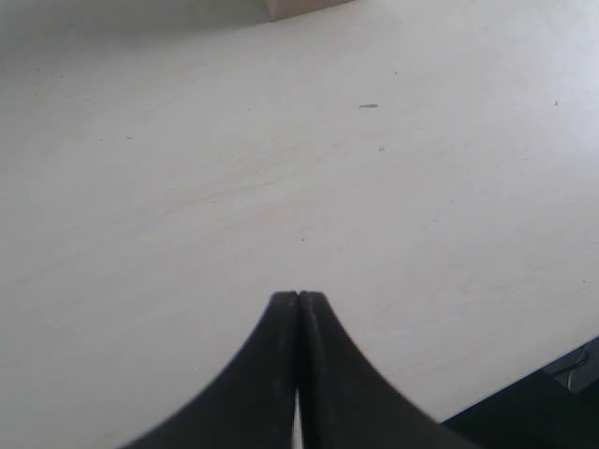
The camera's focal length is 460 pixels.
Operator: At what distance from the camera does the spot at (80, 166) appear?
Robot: Maybe 29.1 cm.
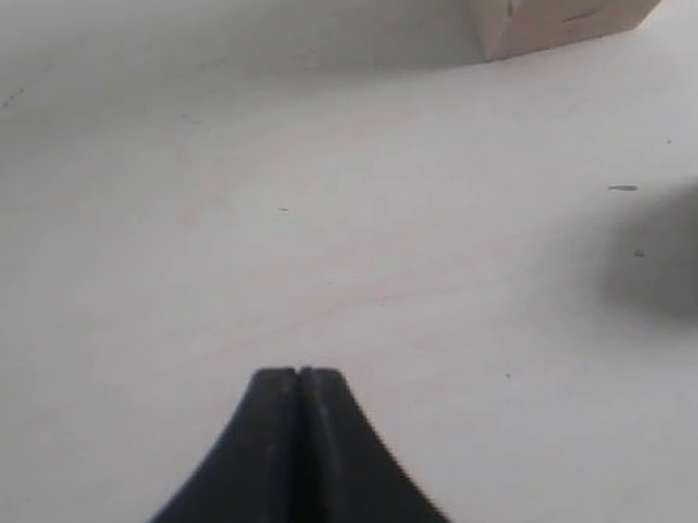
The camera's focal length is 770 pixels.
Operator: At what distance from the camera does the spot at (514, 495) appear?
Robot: Maybe 35.6 cm.
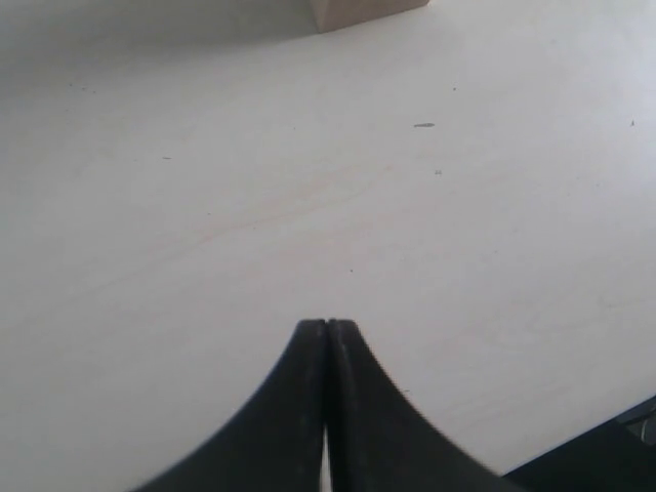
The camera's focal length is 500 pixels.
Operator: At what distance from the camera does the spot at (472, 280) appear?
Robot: Maybe 31.8 cm.
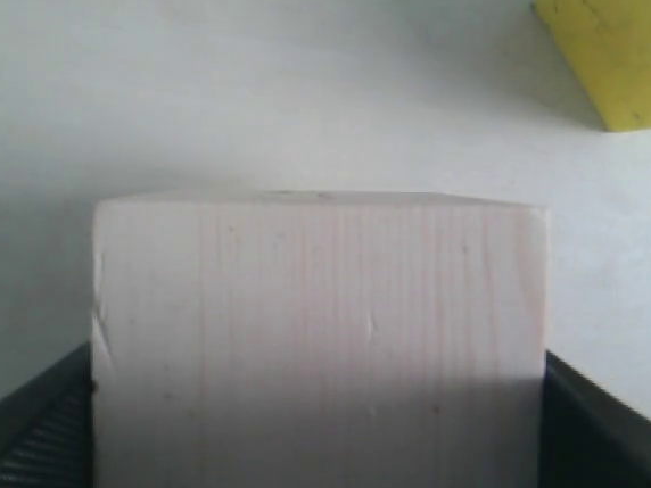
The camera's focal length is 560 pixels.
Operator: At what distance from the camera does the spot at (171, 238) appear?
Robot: Maybe 8.3 cm.
